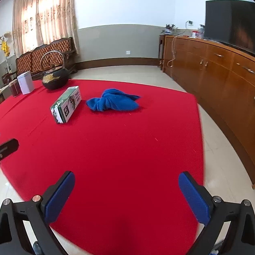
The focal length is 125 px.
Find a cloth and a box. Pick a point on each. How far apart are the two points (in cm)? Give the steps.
Cloth: at (113, 100), depth ≈ 30.5 cm
Box: at (66, 108), depth ≈ 30.2 cm
Difference in the image plane ≈ 12.8 cm
Depth difference = 30.5 - 30.2 = 0.3 cm
Straight-line distance = sqrt(difference in the image plane^2 + depth difference^2) = sqrt(12.8^2 + 0.3^2) = 12.8 cm
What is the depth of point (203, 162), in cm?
20.9
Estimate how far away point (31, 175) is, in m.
0.191
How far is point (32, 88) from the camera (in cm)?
54.3
